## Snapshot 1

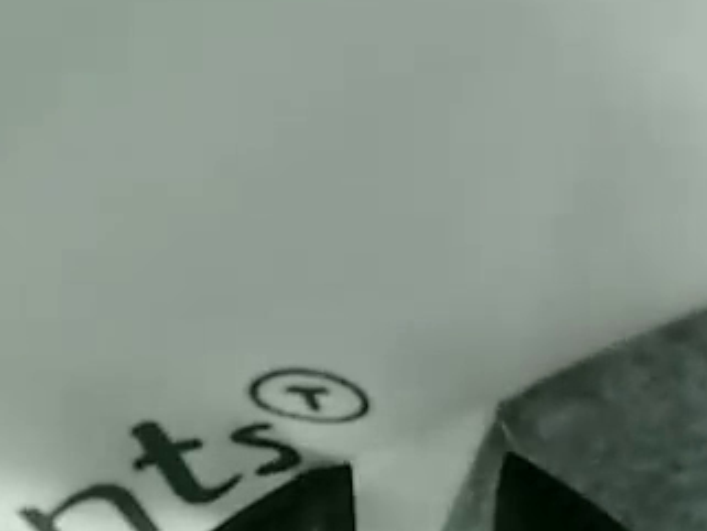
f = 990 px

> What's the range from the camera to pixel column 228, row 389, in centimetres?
approx. 12.4 cm
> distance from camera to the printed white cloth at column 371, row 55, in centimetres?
approx. 10.3 cm
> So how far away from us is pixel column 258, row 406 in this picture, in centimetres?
approx. 12.5 cm
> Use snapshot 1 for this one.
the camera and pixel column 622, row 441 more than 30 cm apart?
no
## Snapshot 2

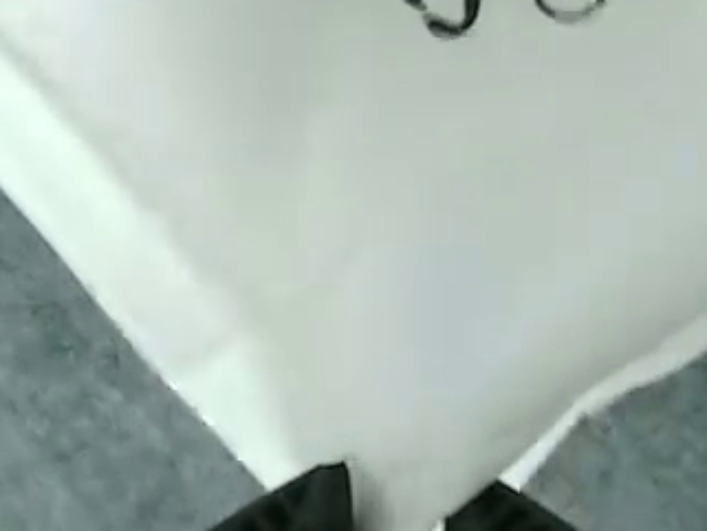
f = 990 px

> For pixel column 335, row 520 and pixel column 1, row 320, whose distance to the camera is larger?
pixel column 1, row 320
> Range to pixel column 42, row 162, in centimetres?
approx. 16.1 cm
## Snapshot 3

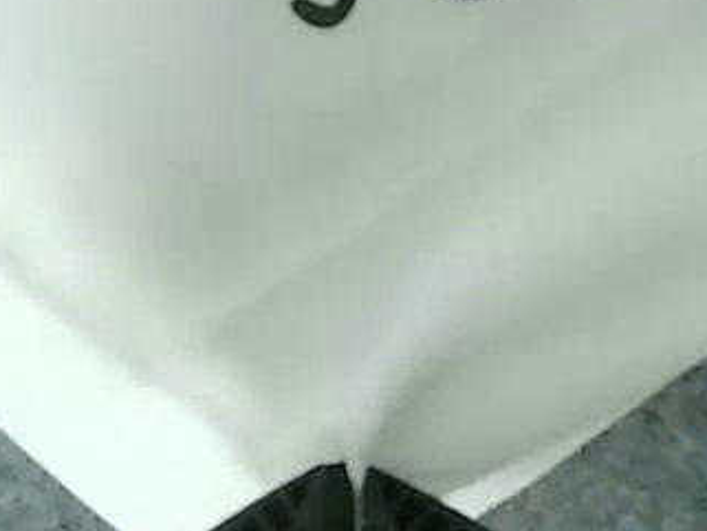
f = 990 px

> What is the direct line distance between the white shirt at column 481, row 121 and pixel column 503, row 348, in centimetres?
approx. 2.9 cm
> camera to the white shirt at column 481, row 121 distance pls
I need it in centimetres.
approx. 12.6 cm
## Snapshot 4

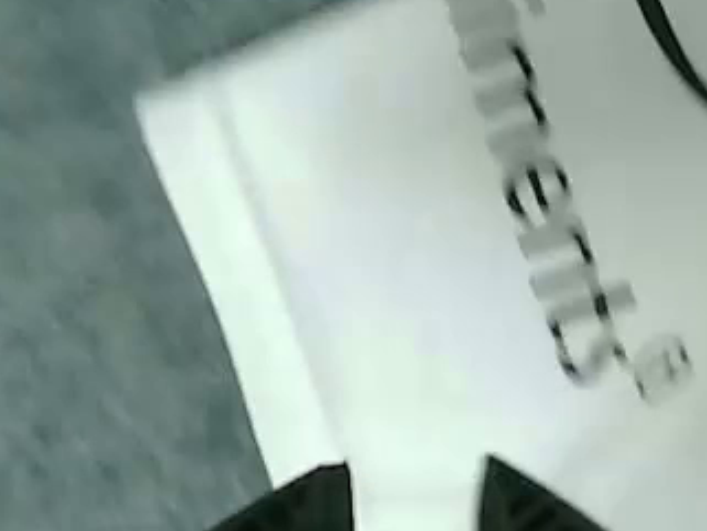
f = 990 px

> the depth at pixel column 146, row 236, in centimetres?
approx. 22.2 cm
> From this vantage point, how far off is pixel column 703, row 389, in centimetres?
approx. 19.9 cm
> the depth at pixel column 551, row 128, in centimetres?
approx. 20.3 cm
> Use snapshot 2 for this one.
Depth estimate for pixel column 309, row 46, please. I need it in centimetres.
approx. 15.2 cm
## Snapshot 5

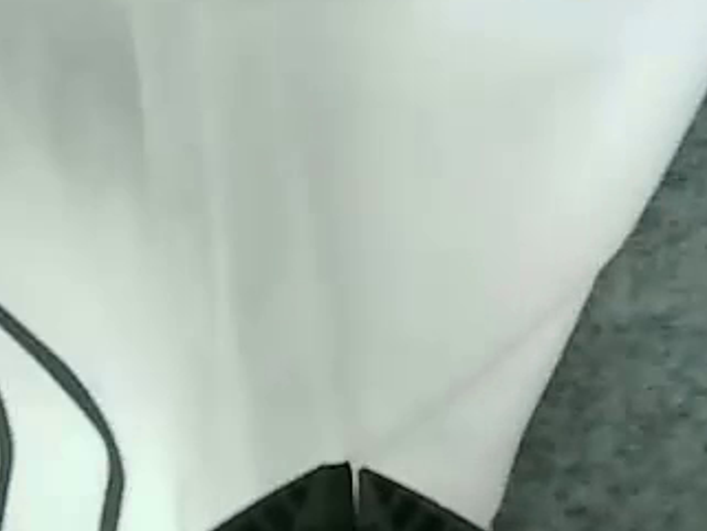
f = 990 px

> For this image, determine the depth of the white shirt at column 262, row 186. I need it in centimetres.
approx. 15.9 cm
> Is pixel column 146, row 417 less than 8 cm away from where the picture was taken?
no
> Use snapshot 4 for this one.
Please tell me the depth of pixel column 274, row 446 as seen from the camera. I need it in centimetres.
approx. 21.8 cm
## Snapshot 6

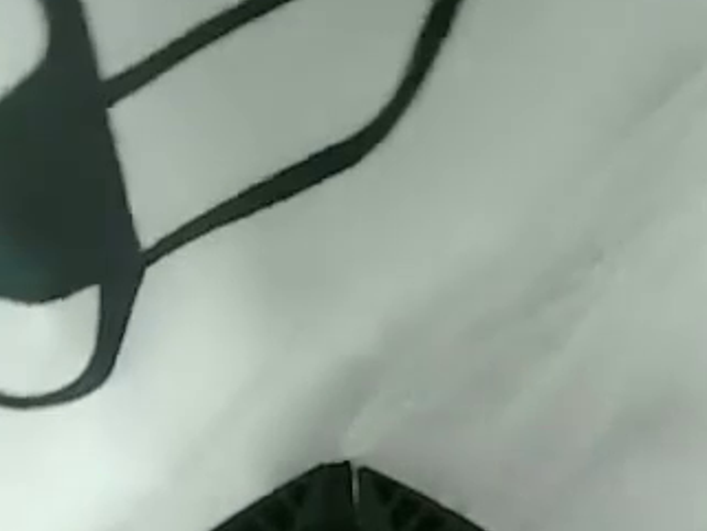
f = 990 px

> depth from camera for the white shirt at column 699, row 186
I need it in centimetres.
approx. 12.0 cm
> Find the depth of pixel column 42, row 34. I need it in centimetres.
approx. 12.4 cm
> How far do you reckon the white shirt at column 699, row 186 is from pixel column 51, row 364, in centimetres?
approx. 8.9 cm
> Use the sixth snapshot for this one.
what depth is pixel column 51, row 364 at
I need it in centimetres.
approx. 14.0 cm
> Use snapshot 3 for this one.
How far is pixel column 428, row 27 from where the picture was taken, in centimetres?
approx. 12.6 cm
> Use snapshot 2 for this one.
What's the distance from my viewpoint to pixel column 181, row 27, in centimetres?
approx. 15.4 cm
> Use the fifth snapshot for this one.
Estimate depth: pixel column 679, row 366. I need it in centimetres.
approx. 17.4 cm
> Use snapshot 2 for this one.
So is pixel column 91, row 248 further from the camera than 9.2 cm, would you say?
yes
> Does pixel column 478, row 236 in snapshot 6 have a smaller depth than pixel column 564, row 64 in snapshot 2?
yes
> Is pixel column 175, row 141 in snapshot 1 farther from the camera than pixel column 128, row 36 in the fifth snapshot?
no
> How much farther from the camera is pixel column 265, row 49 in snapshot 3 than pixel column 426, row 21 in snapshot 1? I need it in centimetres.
2.7 cm
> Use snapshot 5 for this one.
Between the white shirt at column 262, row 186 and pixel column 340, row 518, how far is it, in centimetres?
approx. 5.8 cm
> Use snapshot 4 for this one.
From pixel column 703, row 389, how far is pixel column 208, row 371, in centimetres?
approx. 10.6 cm
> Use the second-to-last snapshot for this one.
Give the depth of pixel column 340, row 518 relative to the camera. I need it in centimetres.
approx. 12.2 cm
